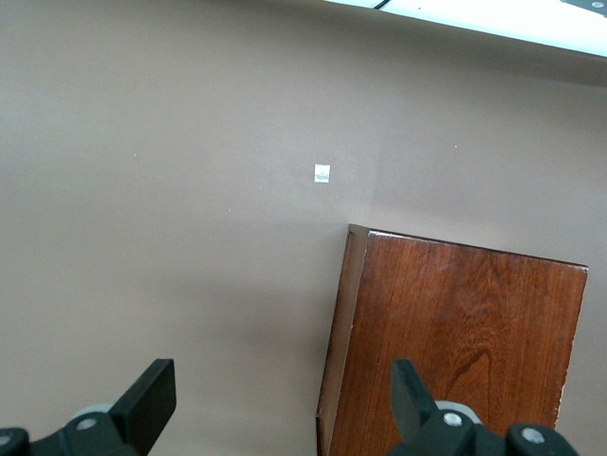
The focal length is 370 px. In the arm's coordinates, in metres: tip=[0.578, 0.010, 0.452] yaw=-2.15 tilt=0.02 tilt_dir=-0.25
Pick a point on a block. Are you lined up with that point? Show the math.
Block: pixel (484, 318)
Where the gripper would land: (302, 250)
Gap right in the picture: about 0.210 m
Gap up in the picture: about -0.060 m
Picture right, in the arm's axes = (cos(yaw), sin(yaw)) = (cos(-2.15), sin(-2.15)) = (-0.547, -0.837)
Picture up, in the arm's axes = (-sin(yaw), cos(yaw)) = (0.837, -0.547)
Move = gap right * picture right + gap up * picture up = 0.210 * (-0.547, -0.837) + (-0.060) * (0.837, -0.547) = (-0.165, -0.143) m
Goal = tip + move = (0.578, 0.010) + (-0.165, -0.143) = (0.413, -0.133) m
Length of the move = sqrt((-0.165)^2 + (-0.143)^2) = 0.218 m
Lined up (within 0.02 m)? 0.218 >= 0.02, so no
